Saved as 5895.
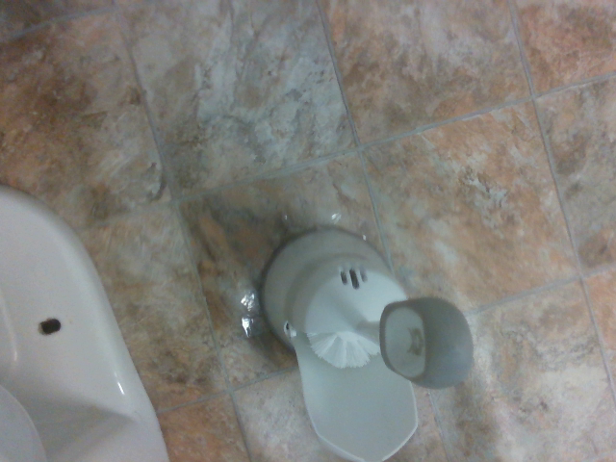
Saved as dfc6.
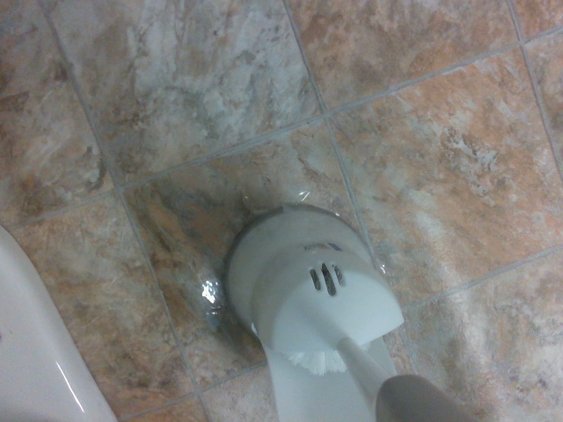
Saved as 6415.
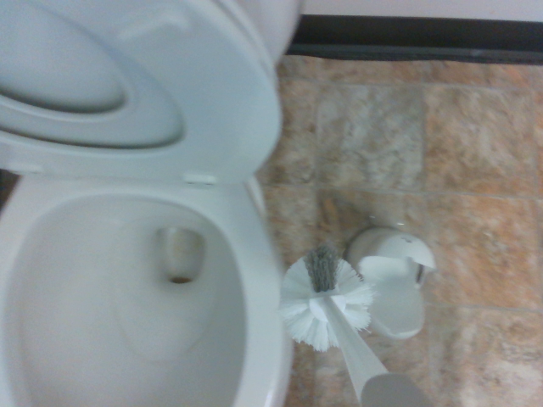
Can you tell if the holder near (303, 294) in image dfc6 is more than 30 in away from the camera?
no

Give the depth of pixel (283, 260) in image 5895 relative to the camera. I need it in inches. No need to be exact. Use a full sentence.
From where the picture was taken, pixel (283, 260) in image 5895 is about 22 in away.

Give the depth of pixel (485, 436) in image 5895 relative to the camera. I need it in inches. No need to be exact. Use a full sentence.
The distance from the camera to pixel (485, 436) in image 5895 is 24 in.

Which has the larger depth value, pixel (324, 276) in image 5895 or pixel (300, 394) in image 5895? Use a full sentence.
Looking at pixel (324, 276) in image 5895 and pixel (300, 394) in image 5895, the one further back is pixel (300, 394) in image 5895.

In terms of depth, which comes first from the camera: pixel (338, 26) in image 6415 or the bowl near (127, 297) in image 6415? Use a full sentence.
Of pixel (338, 26) in image 6415 and the bowl near (127, 297) in image 6415, the shallower in depth is the bowl near (127, 297) in image 6415.

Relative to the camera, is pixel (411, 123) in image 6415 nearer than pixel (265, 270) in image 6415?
no

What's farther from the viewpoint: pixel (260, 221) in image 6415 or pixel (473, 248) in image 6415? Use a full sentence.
Looking at pixel (260, 221) in image 6415 and pixel (473, 248) in image 6415, the one further back is pixel (473, 248) in image 6415.

